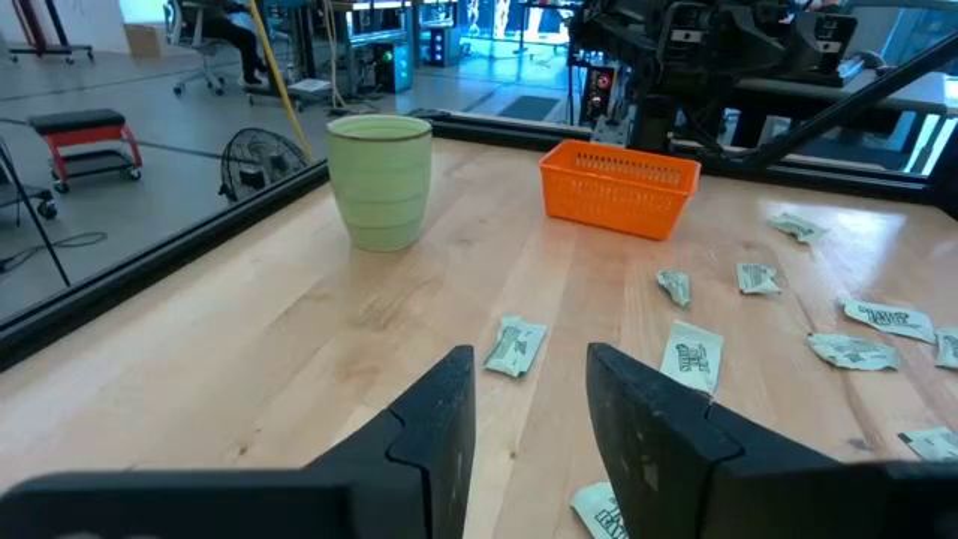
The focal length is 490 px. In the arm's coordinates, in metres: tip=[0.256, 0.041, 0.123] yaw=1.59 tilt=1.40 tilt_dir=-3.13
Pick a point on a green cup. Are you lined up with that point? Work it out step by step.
Green cup: pixel (380, 144)
Where the gripper would land, going straight down: below the picture
Offset right in the picture ≈ -0.088 m
Offset up in the picture ≈ 0.282 m
Picture right, in the arm's axes = (cos(yaw), sin(yaw)) = (cos(1.59), sin(1.59)) = (-0.019, 1.000)
Picture up, in the arm's axes = (-sin(yaw), cos(yaw)) = (-1.000, -0.019)
Move = offset right · picture right + offset up · picture up = -0.088 · (-0.019, 1.000) + 0.282 · (-1.000, -0.019) = (-0.280, -0.093) m
Goal = tip + move = (0.256, 0.041) + (-0.280, -0.093) = (-0.024, -0.052) m
Distance to move = √((-0.280)² + (-0.093)²) = 0.295 m
Lined up (within 0.02 m)? 0.295 ≥ 0.02, so no
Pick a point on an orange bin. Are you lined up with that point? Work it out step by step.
Orange bin: pixel (620, 189)
Where the gripper would land, going straight down: below the picture
Offset right in the picture ≈ 0.122 m
Offset up in the picture ≈ 0.350 m
Picture right, in the arm's axes = (cos(yaw), sin(yaw)) = (cos(1.59), sin(1.59)) = (-0.019, 1.000)
Picture up, in the arm's axes = (-sin(yaw), cos(yaw)) = (-1.000, -0.019)
Move = offset right · picture right + offset up · picture up = 0.122 · (-0.019, 1.000) + 0.350 · (-1.000, -0.019) = (-0.352, 0.115) m
Goal = tip + move = (0.256, 0.041) + (-0.352, 0.115) = (-0.096, 0.156) m
Distance to move = √((-0.352)² + 0.115²) = 0.370 m
Lined up (within 0.02 m)? 0.370 ≥ 0.02, so no
